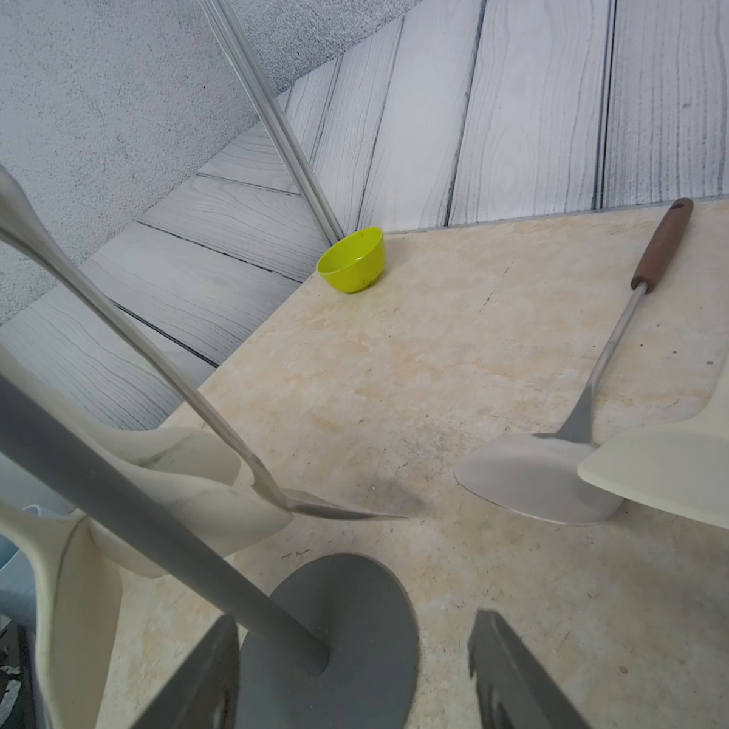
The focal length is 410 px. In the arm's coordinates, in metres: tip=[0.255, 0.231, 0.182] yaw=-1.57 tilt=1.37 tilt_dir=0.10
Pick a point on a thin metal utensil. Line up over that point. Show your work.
Thin metal utensil: pixel (519, 472)
Spot straight below the gripper: below the picture
Gap right in the picture ≈ 0.044 m
Gap up in the picture ≈ 0.138 m
Picture right, in the arm's axes = (cos(yaw), sin(yaw)) = (cos(-1.57), sin(-1.57)) = (0.001, -1.000)
Picture up, in the arm's axes = (-sin(yaw), cos(yaw)) = (1.000, 0.001)
Move = gap right × picture right + gap up × picture up = 0.044 × (0.001, -1.000) + 0.138 × (1.000, 0.001) = (0.138, -0.044) m
New position = tip + move = (0.255, 0.231) + (0.138, -0.044) = (0.393, 0.187) m
Distance to move = √(0.138² + (-0.044)²) = 0.145 m
Lined up before moving (within 0.02 m)? 0.145 ≥ 0.02, so no
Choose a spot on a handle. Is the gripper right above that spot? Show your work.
Handle: pixel (669, 234)
Spot straight below the gripper: below the picture
Gap right in the picture ≈ 0.228 m
Gap up in the picture ≈ 0.319 m
Picture right, in the arm's axes = (cos(yaw), sin(yaw)) = (cos(-1.57), sin(-1.57)) = (0.001, -1.000)
Picture up, in the arm's axes = (-sin(yaw), cos(yaw)) = (1.000, 0.001)
Move = gap right × picture right + gap up × picture up = 0.228 × (0.001, -1.000) + 0.319 × (1.000, 0.001) = (0.319, -0.228) m
New position = tip + move = (0.255, 0.231) + (0.319, -0.228) = (0.574, 0.003) m
Distance to move = √(0.319² + (-0.228)²) = 0.392 m
Lined up (within 0.02 m)? 0.392 ≥ 0.02, so no
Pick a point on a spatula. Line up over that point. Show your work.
Spatula: pixel (697, 469)
Spot straight below the gripper: below the picture
Gap right in the picture ≈ 0.130 m
Gap up in the picture ≈ 0.104 m
Picture right, in the arm's axes = (cos(yaw), sin(yaw)) = (cos(-1.57), sin(-1.57)) = (0.001, -1.000)
Picture up, in the arm's axes = (-sin(yaw), cos(yaw)) = (1.000, 0.001)
Move = gap right × picture right + gap up × picture up = 0.130 × (0.001, -1.000) + 0.104 × (1.000, 0.001) = (0.104, -0.130) m
New position = tip + move = (0.255, 0.231) + (0.104, -0.130) = (0.359, 0.101) m
Distance to move = √(0.104² + (-0.130)²) = 0.166 m
Lined up before moving (within 0.02 m)? 0.166 ≥ 0.02, so no
